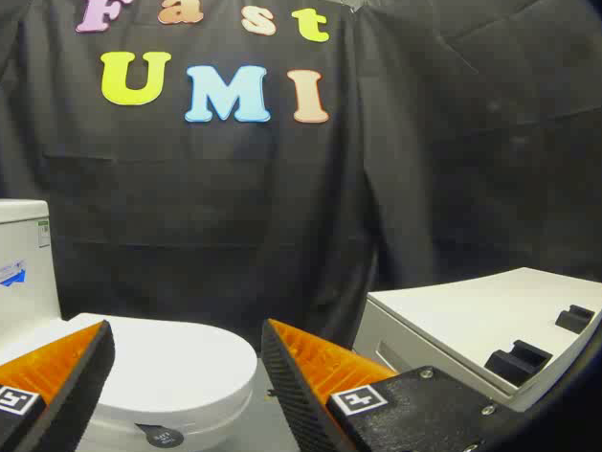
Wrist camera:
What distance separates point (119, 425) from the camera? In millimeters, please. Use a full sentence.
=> The distance from the camera to point (119, 425) is 289 mm.
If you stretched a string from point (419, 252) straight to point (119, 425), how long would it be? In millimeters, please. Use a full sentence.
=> Going straight from point (419, 252) to point (119, 425) covers 1052 mm.
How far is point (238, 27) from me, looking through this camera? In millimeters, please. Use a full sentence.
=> Seen from the camera, point (238, 27) lies at a depth of 1090 mm.
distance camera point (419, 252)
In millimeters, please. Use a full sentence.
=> The distance between the lens and point (419, 252) is 1092 mm.
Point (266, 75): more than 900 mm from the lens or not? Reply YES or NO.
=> YES
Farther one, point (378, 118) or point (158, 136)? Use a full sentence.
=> When point (378, 118) and point (158, 136) are compared by camera distance, the farther is point (378, 118).
